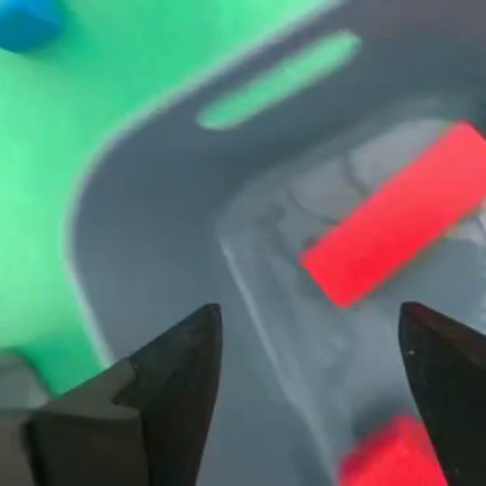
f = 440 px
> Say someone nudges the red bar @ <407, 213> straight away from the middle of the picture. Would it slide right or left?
Right
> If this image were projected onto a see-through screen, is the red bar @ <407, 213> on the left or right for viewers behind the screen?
Left
